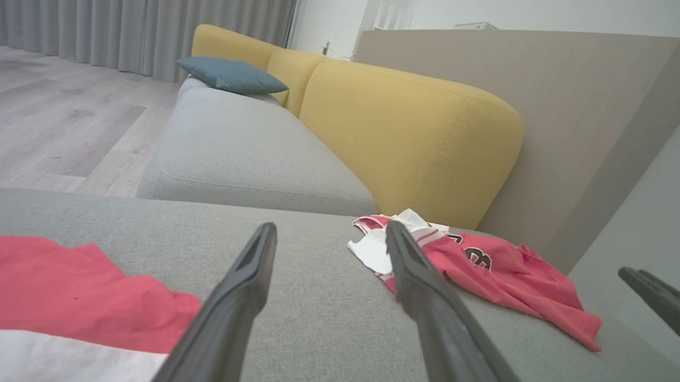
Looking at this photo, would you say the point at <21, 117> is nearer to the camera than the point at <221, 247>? no
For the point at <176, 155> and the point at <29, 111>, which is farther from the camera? the point at <29, 111>
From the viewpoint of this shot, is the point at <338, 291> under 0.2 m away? no
